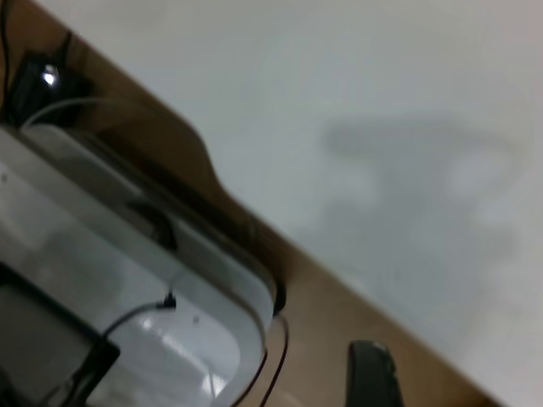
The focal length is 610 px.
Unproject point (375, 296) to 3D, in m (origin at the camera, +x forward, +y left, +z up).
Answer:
(0.485, -0.083, -0.074)

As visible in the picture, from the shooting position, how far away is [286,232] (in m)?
0.49

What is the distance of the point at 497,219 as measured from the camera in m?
0.47

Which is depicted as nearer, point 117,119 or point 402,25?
point 402,25

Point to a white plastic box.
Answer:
(101, 272)

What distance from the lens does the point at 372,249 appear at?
48.0 centimetres

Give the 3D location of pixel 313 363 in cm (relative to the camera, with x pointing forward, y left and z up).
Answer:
(145.2, -9.9, -38.3)

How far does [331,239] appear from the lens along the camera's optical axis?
1.582ft

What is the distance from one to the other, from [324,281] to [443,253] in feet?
3.13

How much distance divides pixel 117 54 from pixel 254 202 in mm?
158

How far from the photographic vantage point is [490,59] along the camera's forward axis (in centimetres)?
45.5

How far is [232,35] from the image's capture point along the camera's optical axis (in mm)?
471

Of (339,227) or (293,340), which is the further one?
(293,340)

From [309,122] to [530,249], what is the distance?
0.636ft

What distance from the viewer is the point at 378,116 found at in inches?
18.41

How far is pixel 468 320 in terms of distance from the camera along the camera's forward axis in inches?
18.86

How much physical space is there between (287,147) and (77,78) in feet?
3.32
